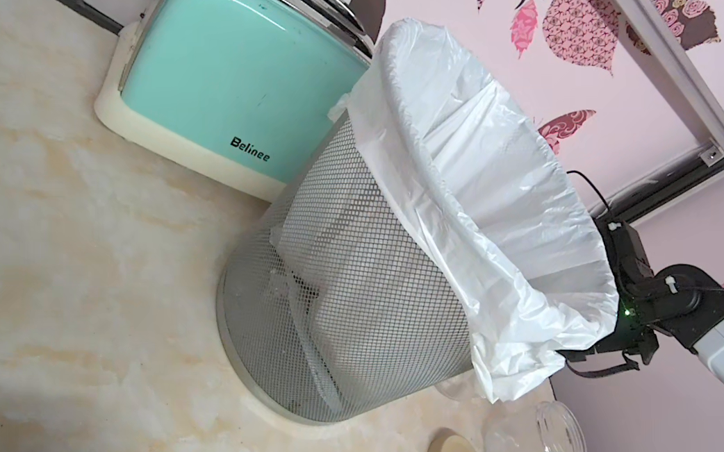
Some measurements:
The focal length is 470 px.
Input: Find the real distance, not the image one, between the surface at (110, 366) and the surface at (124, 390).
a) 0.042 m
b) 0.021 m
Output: b
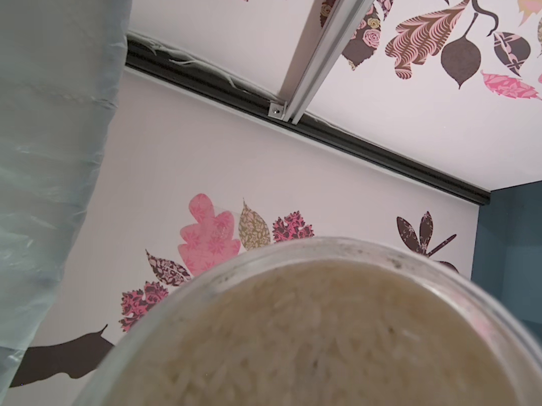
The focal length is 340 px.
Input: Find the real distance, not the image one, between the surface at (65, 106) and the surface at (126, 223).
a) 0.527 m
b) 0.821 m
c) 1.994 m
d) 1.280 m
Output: a
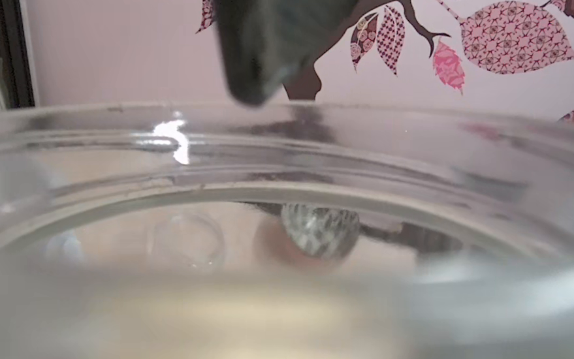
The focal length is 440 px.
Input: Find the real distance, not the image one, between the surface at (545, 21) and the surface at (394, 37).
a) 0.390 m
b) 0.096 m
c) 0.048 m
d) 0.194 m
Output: d
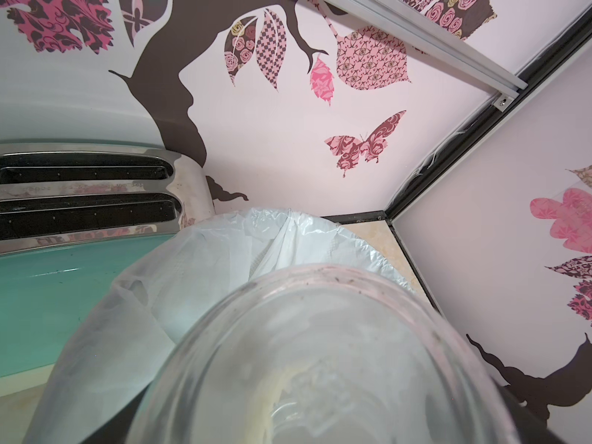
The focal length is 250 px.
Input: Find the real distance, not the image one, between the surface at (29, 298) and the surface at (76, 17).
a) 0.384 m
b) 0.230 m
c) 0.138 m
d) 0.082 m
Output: b
